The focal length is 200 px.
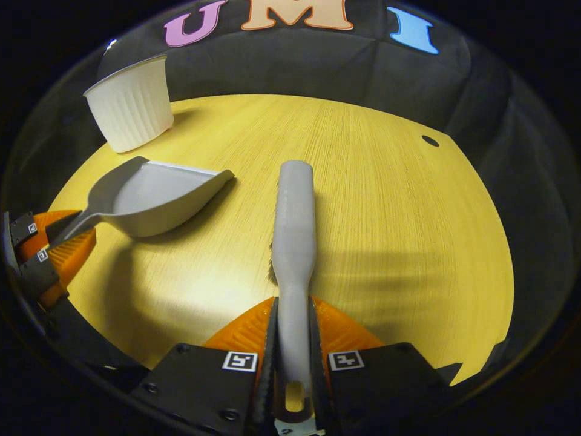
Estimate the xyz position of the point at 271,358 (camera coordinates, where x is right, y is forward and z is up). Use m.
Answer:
(-0.008, 0.067, -0.070)

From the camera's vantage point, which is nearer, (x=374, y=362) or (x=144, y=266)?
(x=374, y=362)

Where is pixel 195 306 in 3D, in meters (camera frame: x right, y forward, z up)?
(-0.086, 0.148, -0.088)

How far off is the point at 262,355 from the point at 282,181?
0.457 ft

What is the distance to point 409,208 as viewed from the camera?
0.235 m

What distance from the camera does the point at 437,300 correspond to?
15.9cm

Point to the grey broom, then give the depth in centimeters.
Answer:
[293,212], 14.3 centimeters

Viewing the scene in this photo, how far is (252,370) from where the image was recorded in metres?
0.054

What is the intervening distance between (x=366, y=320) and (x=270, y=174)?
0.214 metres

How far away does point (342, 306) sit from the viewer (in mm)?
155

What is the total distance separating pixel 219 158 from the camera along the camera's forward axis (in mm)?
273

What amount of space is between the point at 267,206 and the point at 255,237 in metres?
0.043

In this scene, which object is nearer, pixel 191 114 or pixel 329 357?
pixel 329 357

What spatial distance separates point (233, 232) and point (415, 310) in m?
0.210

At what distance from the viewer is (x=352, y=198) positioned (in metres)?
0.236

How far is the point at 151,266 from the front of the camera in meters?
0.166

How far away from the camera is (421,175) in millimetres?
280

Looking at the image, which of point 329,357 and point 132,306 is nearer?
point 329,357
